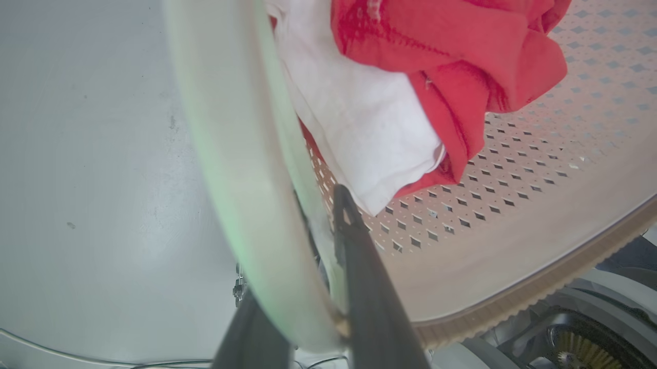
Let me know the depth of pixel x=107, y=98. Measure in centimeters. 36.4 cm.
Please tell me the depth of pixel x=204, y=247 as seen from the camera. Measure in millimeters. 481 mm.
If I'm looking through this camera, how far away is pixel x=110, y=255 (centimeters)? 44.4 cm.
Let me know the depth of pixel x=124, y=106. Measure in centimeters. 37.3 cm.
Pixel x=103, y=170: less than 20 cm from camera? Nope.
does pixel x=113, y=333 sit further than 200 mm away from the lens Yep.
